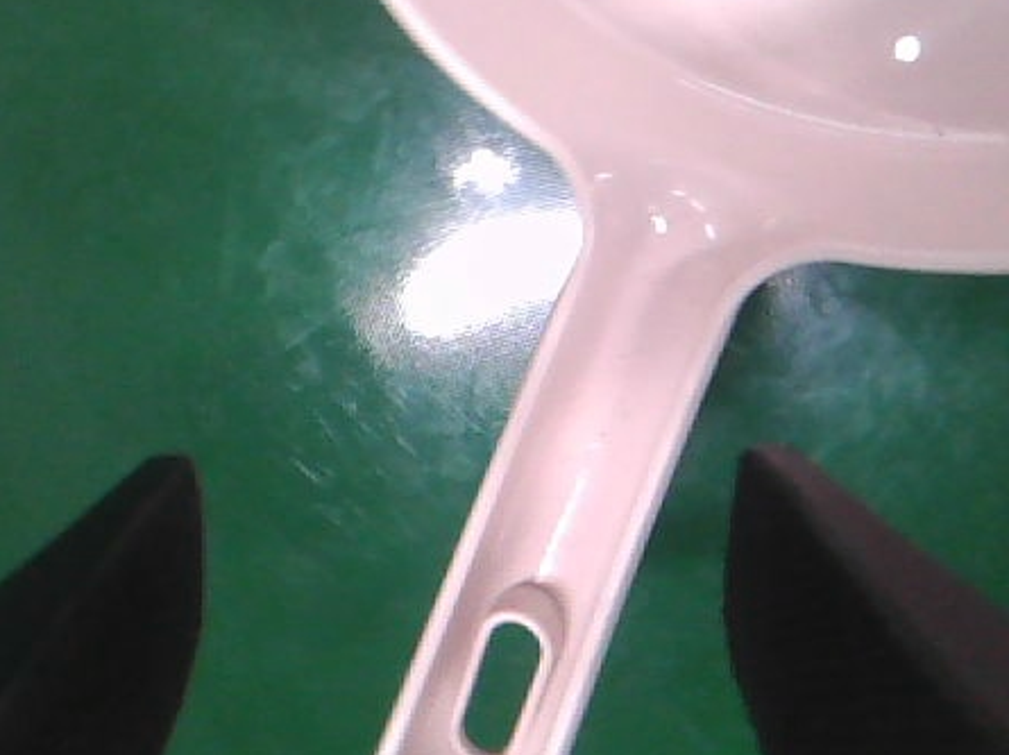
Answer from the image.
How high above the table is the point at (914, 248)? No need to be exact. 6 cm
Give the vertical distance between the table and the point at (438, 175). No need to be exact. 0 cm
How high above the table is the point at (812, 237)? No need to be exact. 6 cm
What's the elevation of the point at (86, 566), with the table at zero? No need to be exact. 18 cm
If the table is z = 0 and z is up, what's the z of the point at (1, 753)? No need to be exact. 20 cm
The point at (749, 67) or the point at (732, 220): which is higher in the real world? the point at (732, 220)
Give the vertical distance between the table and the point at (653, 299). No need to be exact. 7 cm
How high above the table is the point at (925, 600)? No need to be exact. 16 cm
